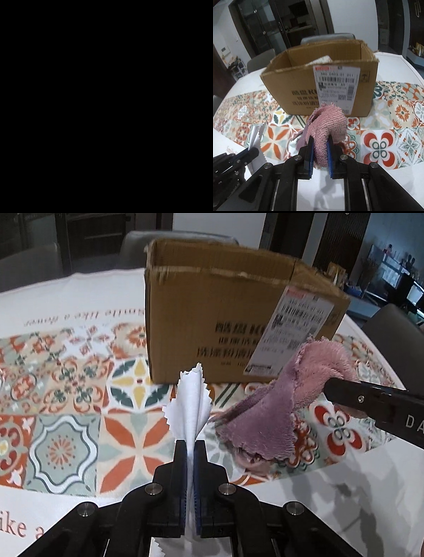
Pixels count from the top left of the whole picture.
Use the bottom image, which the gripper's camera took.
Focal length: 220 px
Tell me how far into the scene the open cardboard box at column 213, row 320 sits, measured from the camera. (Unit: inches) 8.2 in
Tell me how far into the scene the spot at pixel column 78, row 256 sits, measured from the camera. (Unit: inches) 95.0 in
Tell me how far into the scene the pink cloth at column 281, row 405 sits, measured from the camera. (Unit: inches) 7.0 in
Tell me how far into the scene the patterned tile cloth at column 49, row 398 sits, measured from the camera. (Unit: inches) 8.9 in
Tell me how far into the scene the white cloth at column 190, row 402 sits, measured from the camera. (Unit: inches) 4.5 in
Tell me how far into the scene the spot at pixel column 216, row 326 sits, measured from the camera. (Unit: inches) 8.5 in
